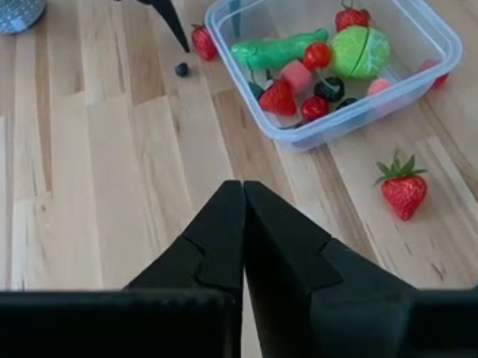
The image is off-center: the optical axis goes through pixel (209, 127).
Describe the produce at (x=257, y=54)'s position with the gripper's fingertips as the reference point: three values x, y, z in cm, camera axes x forward, y left, z up. Answer: (32.1, -3.7, 9.1)
Work out the vector from the gripper's fingertips to the dark berry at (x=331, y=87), giving x, y, z in cm along the camera axes x forward, y left, z up. Answer: (28.5, -9.9, 5.6)
